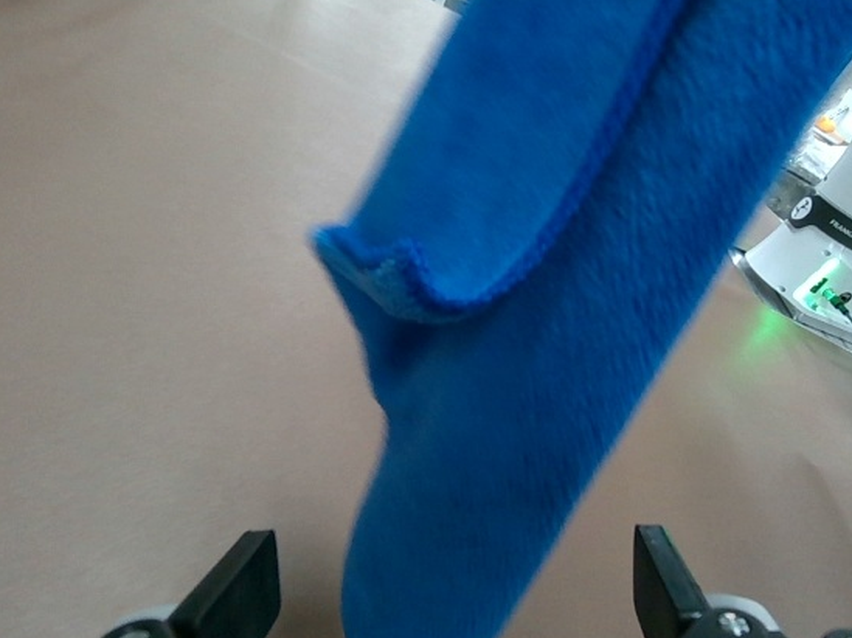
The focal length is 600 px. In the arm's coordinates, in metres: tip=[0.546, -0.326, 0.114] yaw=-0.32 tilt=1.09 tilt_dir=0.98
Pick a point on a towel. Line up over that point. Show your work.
Towel: at (621, 92)
Where the gripper would land: (459, 539)
Error right in the picture ≈ -0.017 m, ignoring height (the point only appears right of the landing spot because of the viewpoint)
Error up in the picture ≈ 0.030 m
Picture right, in the arm's axes = (cos(yaw), sin(yaw)) = (cos(-0.32), sin(-0.32)) = (0.949, -0.315)
Picture up, in the arm's axes = (-sin(yaw), cos(yaw)) = (0.315, 0.949)
Move = error right × picture right + error up × picture up = -0.017 × (0.949, -0.315) + 0.030 × (0.315, 0.949) = (-0.007, 0.034) m
Target = tip + move = (0.546, -0.326) + (-0.007, 0.034) = (0.539, -0.292) m
Distance to move = √((-0.007)² + 0.034²) = 0.035 m
Already lined up (within 0.02 m)? 0.035 ≥ 0.02, so no
